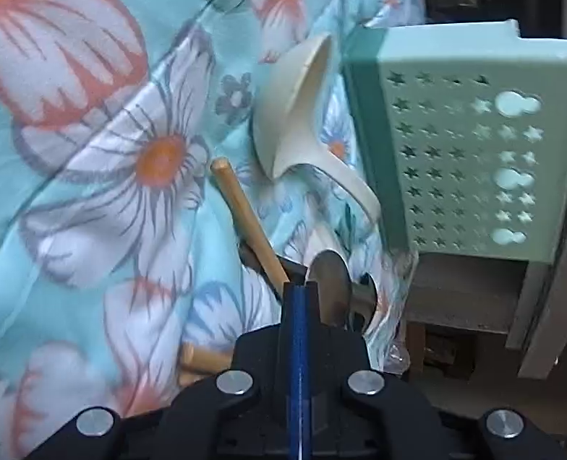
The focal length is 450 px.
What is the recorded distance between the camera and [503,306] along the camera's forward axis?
773 millimetres

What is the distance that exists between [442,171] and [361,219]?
65 mm

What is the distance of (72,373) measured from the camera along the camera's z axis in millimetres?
84

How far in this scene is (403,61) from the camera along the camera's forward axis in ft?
0.771

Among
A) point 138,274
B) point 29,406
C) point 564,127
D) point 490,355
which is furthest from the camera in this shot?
point 490,355

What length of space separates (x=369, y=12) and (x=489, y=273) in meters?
0.669

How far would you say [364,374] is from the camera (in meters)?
0.083

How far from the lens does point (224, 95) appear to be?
0.130 meters

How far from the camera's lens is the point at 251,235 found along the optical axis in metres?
0.154

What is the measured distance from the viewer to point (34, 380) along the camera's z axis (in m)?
0.075

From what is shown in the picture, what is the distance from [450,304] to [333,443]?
832mm

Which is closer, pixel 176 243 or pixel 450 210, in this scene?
pixel 176 243

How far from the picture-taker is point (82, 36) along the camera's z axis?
0.075 m

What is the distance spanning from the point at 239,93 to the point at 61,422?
0.362ft

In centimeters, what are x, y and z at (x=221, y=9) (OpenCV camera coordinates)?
(-1.8, -6.3, 11.7)

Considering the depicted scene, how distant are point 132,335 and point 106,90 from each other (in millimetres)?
57

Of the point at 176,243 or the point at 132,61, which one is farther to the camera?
the point at 176,243

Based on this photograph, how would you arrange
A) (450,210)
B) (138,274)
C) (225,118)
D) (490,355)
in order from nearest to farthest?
(138,274), (225,118), (450,210), (490,355)

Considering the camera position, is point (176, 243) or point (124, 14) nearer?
point (124, 14)

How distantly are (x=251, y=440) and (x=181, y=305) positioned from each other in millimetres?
54

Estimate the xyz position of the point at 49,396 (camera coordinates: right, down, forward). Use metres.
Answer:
(-0.048, 0.035, 0.078)

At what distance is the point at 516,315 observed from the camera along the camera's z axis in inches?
30.62

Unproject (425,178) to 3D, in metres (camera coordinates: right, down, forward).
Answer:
(0.098, -0.035, 0.295)
